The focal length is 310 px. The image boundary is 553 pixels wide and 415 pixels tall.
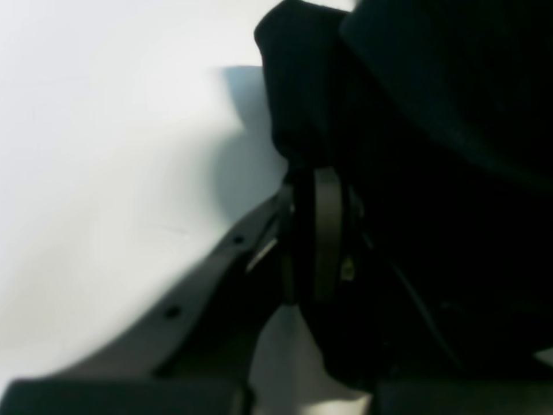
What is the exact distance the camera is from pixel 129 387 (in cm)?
4.0

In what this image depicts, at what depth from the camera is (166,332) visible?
0.059 metres

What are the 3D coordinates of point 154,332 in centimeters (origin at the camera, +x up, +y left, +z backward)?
(-2.3, 2.2, -6.0)

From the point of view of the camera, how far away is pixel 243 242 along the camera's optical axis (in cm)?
8.6

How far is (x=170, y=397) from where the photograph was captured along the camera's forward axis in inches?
1.53

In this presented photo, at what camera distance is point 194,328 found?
0.196 ft

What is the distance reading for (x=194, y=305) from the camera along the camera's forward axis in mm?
65

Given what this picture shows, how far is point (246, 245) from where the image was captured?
0.084 meters

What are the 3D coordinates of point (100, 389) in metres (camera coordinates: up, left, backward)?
(-0.022, 0.021, -0.041)

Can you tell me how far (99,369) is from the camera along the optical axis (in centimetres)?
5.3

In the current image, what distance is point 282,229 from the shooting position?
0.090 metres
